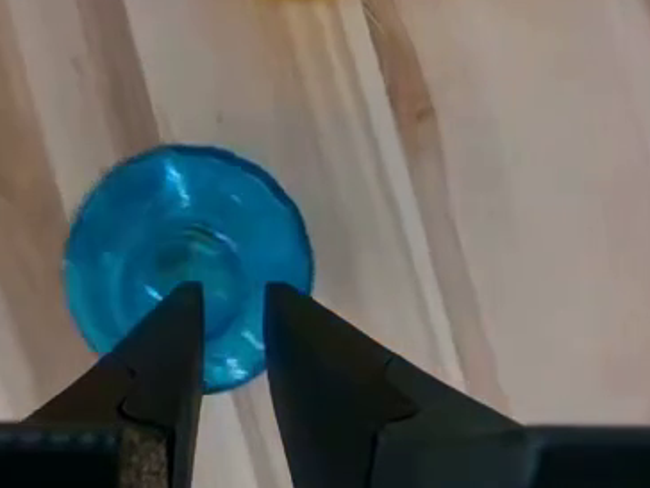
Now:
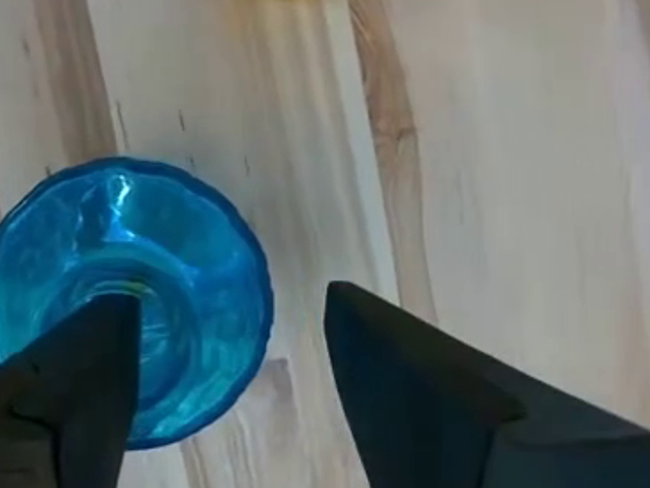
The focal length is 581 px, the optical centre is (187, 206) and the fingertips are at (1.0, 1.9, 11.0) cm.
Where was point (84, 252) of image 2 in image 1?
[153, 227]
